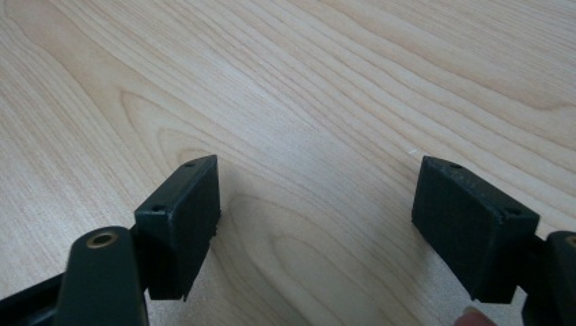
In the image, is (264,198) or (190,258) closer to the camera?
(190,258)

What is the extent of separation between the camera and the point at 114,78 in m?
0.140

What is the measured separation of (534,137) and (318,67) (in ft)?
0.314

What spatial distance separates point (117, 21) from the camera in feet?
0.532

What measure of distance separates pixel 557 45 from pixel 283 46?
0.136 metres

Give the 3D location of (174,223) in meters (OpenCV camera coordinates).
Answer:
(-0.024, 0.013, 0.063)

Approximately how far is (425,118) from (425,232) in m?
0.053

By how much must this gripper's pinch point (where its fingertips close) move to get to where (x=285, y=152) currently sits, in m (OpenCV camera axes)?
(-0.009, -0.010, 0.006)

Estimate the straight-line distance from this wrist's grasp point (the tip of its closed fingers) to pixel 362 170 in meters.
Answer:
0.020

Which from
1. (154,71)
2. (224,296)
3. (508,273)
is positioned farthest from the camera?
(154,71)

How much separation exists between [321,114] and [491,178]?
0.070 meters

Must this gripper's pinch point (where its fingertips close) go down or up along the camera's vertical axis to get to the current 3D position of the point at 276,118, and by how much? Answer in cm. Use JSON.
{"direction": "up", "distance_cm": 2.5}

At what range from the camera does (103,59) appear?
5.80 inches

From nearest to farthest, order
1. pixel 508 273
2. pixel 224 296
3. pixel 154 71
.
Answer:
pixel 508 273, pixel 224 296, pixel 154 71

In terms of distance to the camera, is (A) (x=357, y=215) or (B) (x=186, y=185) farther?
(A) (x=357, y=215)

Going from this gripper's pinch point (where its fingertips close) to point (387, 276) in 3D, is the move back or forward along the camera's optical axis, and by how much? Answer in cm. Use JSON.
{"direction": "back", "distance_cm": 1.8}

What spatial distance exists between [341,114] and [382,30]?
61 millimetres

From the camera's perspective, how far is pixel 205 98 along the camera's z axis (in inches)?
5.24

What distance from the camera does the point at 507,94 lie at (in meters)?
0.131

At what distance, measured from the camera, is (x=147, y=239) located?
0.064 meters

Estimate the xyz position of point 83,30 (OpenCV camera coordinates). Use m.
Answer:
(-0.110, -0.071, 0.158)

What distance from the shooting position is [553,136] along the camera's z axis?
0.394ft

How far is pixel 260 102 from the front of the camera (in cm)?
13.1

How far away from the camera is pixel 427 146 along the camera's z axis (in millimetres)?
119

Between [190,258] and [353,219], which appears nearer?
[190,258]

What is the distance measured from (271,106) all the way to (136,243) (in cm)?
8.2

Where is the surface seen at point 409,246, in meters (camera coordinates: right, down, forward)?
(0.041, 0.028, 0.099)
